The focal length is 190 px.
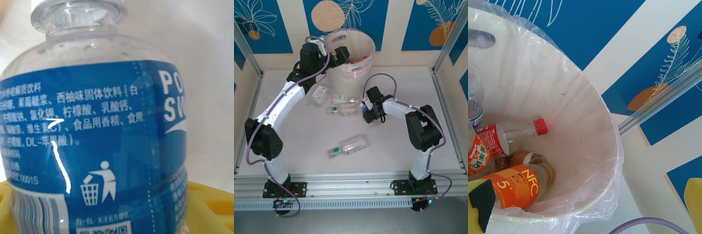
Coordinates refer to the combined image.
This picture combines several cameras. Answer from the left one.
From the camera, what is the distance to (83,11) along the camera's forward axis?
6.7 centimetres

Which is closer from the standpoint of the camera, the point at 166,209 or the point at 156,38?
the point at 166,209

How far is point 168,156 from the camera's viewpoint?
0.204ft

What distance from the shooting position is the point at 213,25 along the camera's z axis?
10.7cm

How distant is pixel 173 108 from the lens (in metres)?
0.064

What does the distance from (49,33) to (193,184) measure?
0.273 feet

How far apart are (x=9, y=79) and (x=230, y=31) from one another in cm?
11.4

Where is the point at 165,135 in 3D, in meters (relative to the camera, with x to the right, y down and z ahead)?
(0.015, 0.006, 0.061)

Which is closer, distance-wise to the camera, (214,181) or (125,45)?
(125,45)

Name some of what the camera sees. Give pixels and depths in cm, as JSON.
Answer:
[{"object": "blue-labelled bottle", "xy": [94, 146], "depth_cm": 5.1}]

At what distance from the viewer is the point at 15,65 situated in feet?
0.192

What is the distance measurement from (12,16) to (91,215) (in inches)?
3.82

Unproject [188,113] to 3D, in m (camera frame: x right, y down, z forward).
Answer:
(0.040, -0.002, 0.112)

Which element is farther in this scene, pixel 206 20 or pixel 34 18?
pixel 206 20

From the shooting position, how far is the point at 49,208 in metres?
0.052

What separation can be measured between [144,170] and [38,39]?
0.082m

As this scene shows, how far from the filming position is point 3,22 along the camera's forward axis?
9.0 cm

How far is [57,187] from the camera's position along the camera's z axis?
0.169 feet
